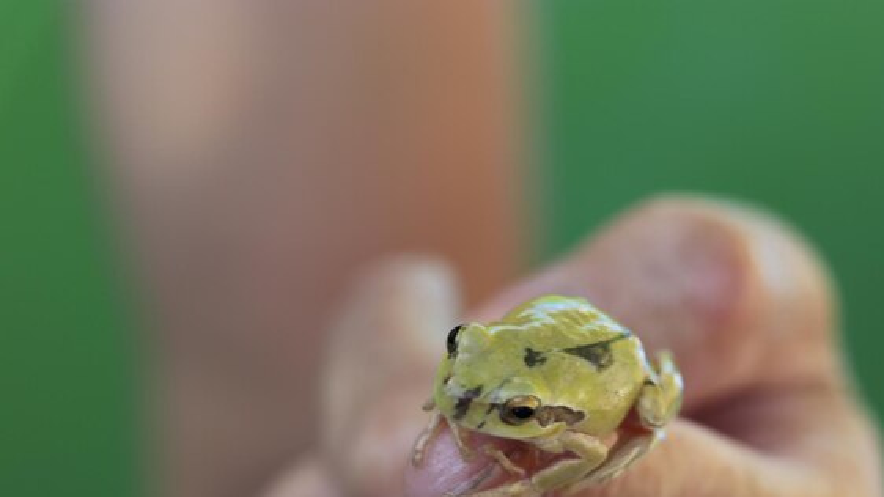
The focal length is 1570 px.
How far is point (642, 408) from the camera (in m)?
0.190
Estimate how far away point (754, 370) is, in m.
0.260
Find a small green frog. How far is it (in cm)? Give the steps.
Pixel: (548, 397)
Opposite edges: (428, 425), (677, 371)
Apparent size = sqrt((677 - 428)^2 + (425 - 371)^2) = 255 px
Physical size ≈ 3.0 cm
Depth = focal length * physical size / apparent size = 1570 * 3.0 / 255 = 18.5 cm
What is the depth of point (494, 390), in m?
0.181
